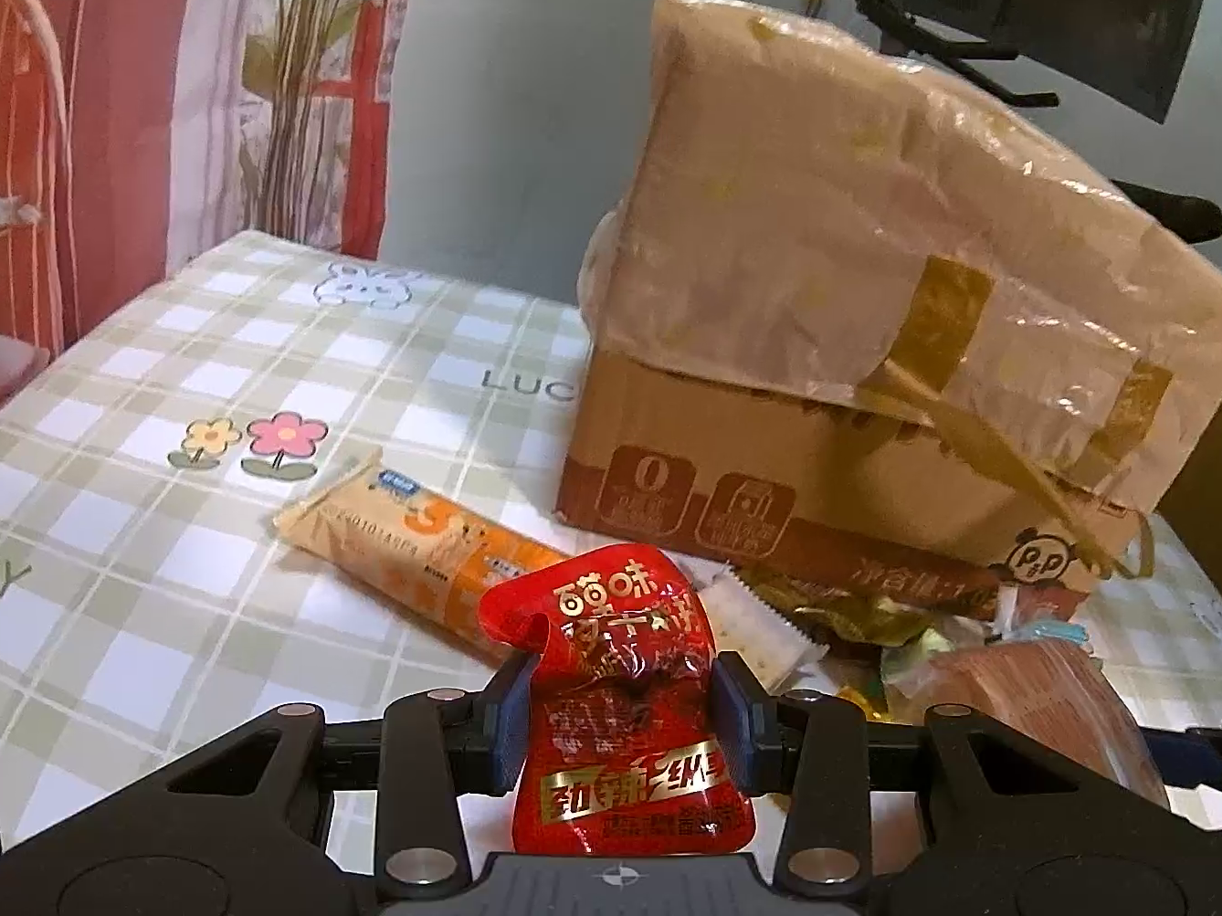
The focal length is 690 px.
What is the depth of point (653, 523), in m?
0.30
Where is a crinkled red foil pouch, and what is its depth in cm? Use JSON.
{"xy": [630, 709], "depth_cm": 13.7}
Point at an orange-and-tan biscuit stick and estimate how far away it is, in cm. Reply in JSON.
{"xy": [416, 549], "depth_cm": 23.5}
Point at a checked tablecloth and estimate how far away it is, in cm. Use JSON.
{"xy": [132, 453], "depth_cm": 26.7}
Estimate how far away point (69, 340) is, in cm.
35.2
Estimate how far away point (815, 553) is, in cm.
30.0
